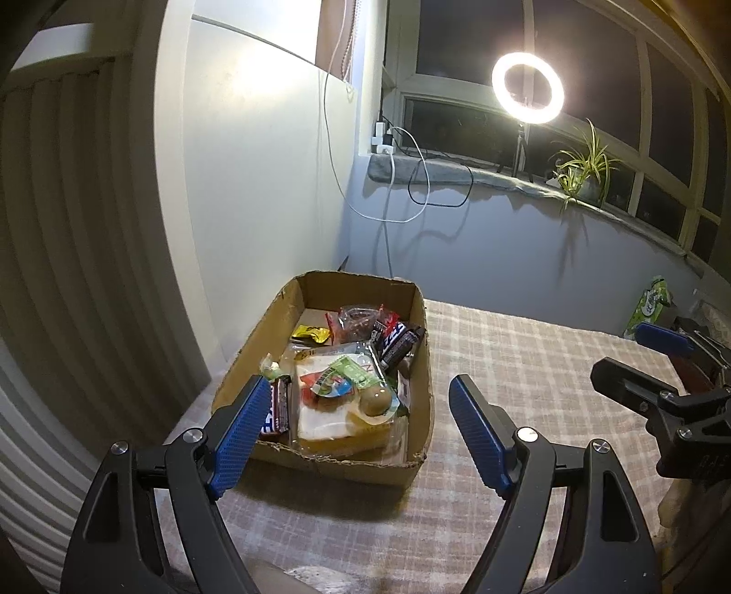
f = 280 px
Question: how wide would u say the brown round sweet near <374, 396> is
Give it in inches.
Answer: 1.0 inches

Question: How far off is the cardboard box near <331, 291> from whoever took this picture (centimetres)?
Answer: 39.6 centimetres

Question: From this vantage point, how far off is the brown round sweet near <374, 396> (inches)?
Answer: 8.7 inches

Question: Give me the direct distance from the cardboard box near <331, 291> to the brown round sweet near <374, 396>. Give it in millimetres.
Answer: 204 millimetres

